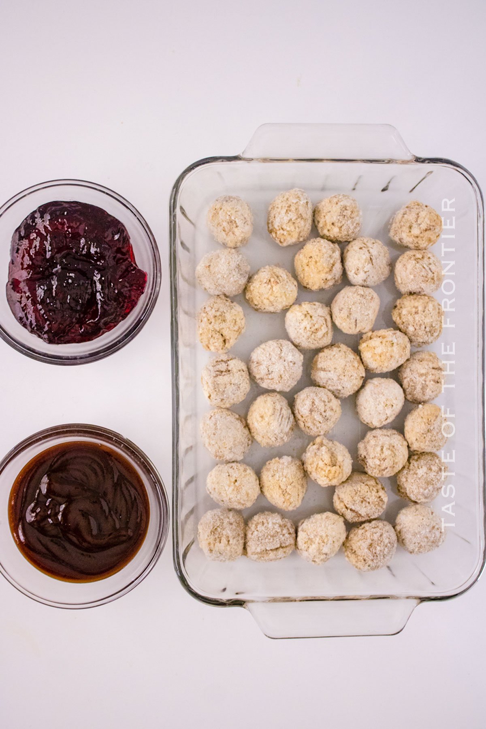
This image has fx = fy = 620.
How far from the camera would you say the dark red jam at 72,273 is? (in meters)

~0.433 m

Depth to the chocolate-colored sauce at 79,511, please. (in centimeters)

~44.5 cm

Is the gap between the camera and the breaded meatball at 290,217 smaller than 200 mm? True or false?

False

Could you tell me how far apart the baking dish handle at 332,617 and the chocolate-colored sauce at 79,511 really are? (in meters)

~0.218 m

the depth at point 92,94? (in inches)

~20.1 in

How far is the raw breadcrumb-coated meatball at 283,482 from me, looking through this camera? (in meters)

~0.472 m

